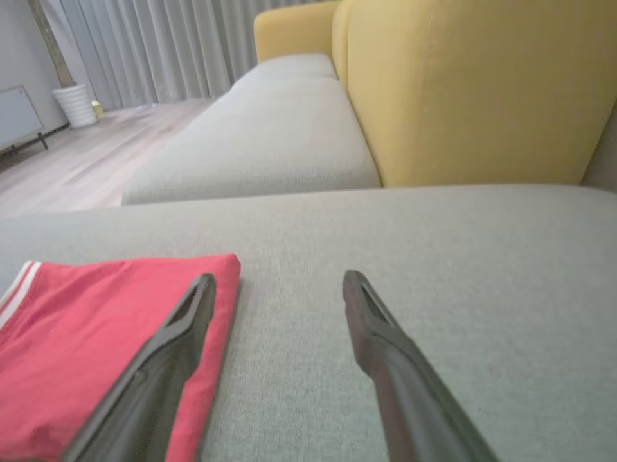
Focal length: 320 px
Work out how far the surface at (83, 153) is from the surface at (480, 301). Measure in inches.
106.8 inches.
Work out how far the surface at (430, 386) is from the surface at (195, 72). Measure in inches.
161.2 inches.
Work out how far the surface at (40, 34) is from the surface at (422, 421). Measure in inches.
162.5 inches.
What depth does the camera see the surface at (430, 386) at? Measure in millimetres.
68 millimetres.
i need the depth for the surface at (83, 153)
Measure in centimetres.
219.8 centimetres.
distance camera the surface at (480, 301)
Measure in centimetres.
26.3 centimetres.
